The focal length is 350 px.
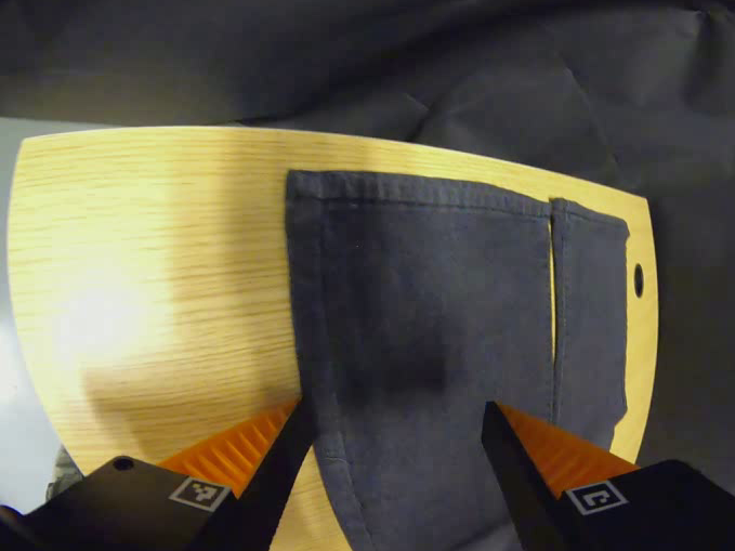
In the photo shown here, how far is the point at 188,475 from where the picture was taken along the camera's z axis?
2.90 inches

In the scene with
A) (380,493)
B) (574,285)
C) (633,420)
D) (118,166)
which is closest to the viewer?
(118,166)

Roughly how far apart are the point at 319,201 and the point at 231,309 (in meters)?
0.075

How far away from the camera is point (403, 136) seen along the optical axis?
900mm

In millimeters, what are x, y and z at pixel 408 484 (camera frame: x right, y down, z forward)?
(23, 155, 187)

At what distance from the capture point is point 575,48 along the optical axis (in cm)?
44.5

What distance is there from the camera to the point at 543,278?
273 millimetres

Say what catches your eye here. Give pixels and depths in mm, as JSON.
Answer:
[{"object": "pale wood counter", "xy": [160, 236], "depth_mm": 140}, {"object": "jeans", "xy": [420, 323], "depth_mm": 201}]

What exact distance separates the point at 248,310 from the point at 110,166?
10.8 centimetres

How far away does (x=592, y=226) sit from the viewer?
0.341 m

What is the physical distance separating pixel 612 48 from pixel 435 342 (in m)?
0.707

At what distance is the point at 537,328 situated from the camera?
0.264 m

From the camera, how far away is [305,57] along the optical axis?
0.612 m

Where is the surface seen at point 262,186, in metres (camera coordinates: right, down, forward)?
(-0.054, -0.051, 0.165)

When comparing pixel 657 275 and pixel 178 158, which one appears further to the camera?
pixel 657 275

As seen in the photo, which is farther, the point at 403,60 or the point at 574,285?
the point at 403,60

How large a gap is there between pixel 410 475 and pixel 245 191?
215 mm

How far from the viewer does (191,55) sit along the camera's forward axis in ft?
1.716
